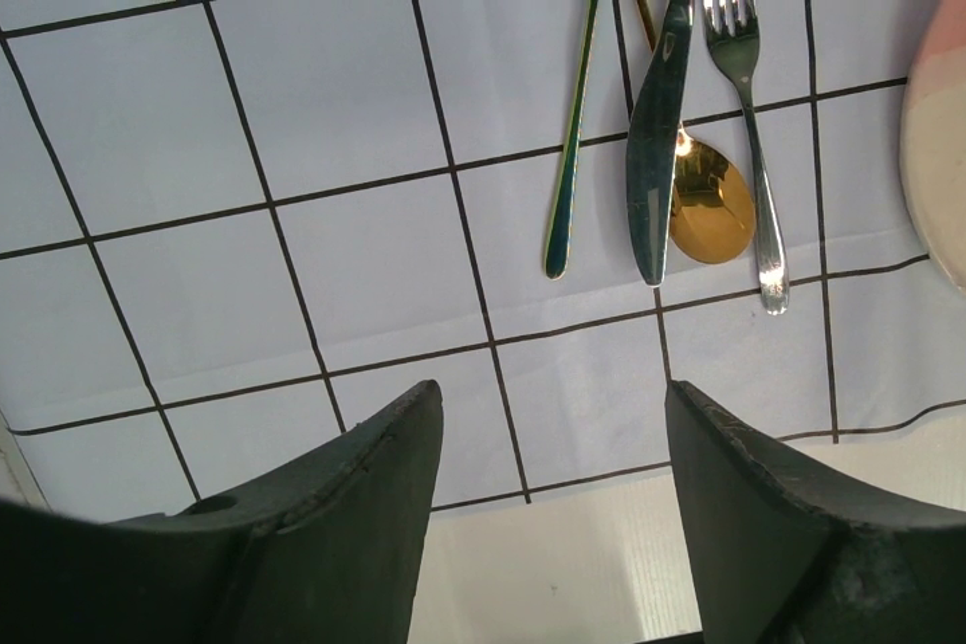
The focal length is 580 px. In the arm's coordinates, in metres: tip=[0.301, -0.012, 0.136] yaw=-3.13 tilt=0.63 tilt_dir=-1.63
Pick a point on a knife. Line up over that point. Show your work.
Knife: pixel (650, 164)
Where the gripper would land: (542, 293)
Offset right in the picture ≈ 0.047 m
Offset up in the picture ≈ 0.058 m
Picture right, in the arm's axes = (cos(yaw), sin(yaw)) = (cos(-3.13), sin(-3.13)) = (-1.000, -0.012)
Picture up, in the arm's axes = (-sin(yaw), cos(yaw)) = (0.012, -1.000)
Move = offset right × picture right + offset up × picture up = 0.047 × (-1.000, -0.012) + 0.058 × (0.012, -1.000) = (-0.046, -0.059) m
Goal = tip + move = (0.301, -0.012) + (-0.046, -0.059) = (0.255, -0.071) m
Distance to move = √((-0.046)² + (-0.059)²) = 0.075 m
Lined up already (within 0.02 m)? 0.075 ≥ 0.02, so no
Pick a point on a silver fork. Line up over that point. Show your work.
Silver fork: pixel (733, 27)
Where the gripper would land: (542, 293)
Offset right in the picture ≈ 0.082 m
Offset up in the picture ≈ 0.115 m
Picture right, in the arm's axes = (cos(yaw), sin(yaw)) = (cos(-3.13), sin(-3.13)) = (-1.000, -0.012)
Picture up, in the arm's axes = (-sin(yaw), cos(yaw)) = (0.012, -1.000)
Move = offset right × picture right + offset up × picture up = 0.082 × (-1.000, -0.012) + 0.115 × (0.012, -1.000) = (-0.081, -0.116) m
Goal = tip + move = (0.301, -0.012) + (-0.081, -0.116) = (0.220, -0.128) m
Distance to move = √((-0.081)² + (-0.116)²) = 0.141 m
Lined up already (within 0.02 m)? 0.141 ≥ 0.02, so no
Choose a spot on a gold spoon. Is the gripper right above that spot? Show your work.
Gold spoon: pixel (713, 204)
Where the gripper would land: (542, 293)
Offset right in the picture ≈ 0.073 m
Offset up in the picture ≈ 0.042 m
Picture right, in the arm's axes = (cos(yaw), sin(yaw)) = (cos(-3.13), sin(-3.13)) = (-1.000, -0.012)
Picture up, in the arm's axes = (-sin(yaw), cos(yaw)) = (0.012, -1.000)
Move = offset right × picture right + offset up × picture up = 0.073 × (-1.000, -0.012) + 0.042 × (0.012, -1.000) = (-0.072, -0.043) m
Goal = tip + move = (0.301, -0.012) + (-0.072, -0.043) = (0.229, -0.055) m
Distance to move = √((-0.072)² + (-0.043)²) = 0.084 m
Lined up (within 0.02 m)? 0.084 ≥ 0.02, so no
